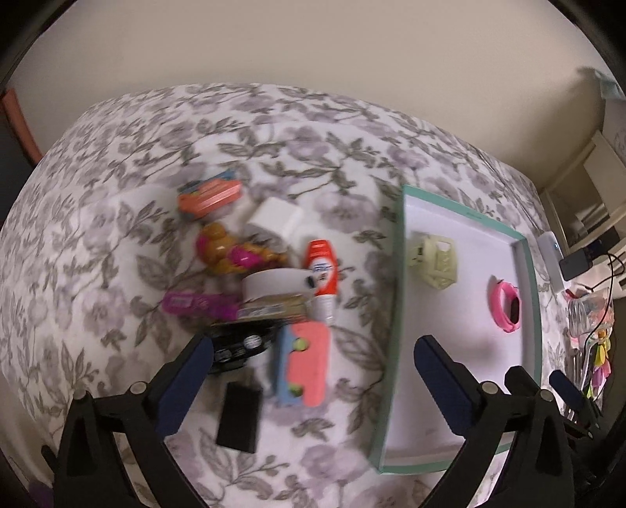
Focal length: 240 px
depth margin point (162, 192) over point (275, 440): 8 cm
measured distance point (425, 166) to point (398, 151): 5 cm
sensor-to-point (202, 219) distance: 24 cm
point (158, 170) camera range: 26 cm
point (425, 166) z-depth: 31 cm
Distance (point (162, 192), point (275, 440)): 29 cm
